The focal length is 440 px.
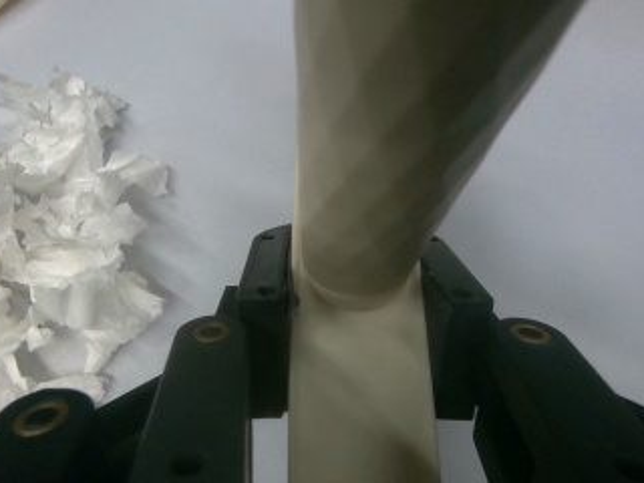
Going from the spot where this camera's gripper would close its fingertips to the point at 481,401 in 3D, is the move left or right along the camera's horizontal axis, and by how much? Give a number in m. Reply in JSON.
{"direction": "right", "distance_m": 0.024}

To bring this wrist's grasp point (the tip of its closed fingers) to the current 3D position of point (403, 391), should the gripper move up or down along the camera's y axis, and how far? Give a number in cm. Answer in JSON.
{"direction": "down", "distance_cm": 1.8}

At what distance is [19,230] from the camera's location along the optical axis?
0.168m

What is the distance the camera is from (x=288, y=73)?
231mm

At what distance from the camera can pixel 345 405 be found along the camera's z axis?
77 mm

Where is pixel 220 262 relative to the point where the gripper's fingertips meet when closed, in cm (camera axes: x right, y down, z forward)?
(-4.8, 0.1, 7.6)

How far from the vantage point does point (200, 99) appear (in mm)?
226

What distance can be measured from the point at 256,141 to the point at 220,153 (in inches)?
0.74

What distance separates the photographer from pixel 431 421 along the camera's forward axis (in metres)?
0.076

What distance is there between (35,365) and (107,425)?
135 mm

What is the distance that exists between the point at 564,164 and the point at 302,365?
0.176 meters

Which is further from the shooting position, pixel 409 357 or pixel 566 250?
pixel 566 250

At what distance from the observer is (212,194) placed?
0.202 metres

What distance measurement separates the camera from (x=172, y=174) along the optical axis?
0.682 ft

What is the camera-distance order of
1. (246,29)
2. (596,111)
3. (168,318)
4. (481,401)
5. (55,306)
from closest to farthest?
1. (481,401)
2. (55,306)
3. (168,318)
4. (596,111)
5. (246,29)

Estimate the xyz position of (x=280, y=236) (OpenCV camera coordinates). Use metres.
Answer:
(-0.011, -0.001, 0.110)

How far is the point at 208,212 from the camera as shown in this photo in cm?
19.8

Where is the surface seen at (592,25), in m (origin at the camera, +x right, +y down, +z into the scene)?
(0.143, -0.115, 0.237)

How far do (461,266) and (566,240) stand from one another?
0.395ft

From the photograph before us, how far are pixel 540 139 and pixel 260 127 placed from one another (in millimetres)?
133

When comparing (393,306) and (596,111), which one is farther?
(596,111)

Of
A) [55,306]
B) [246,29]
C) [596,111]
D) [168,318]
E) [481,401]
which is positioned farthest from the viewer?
[246,29]

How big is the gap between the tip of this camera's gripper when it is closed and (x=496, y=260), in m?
0.100

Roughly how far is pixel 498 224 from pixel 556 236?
0.024 metres

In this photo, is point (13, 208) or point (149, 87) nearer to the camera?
point (13, 208)

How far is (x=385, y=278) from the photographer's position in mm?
79

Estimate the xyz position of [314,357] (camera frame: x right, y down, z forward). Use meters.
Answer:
(-0.001, 0.022, 0.082)
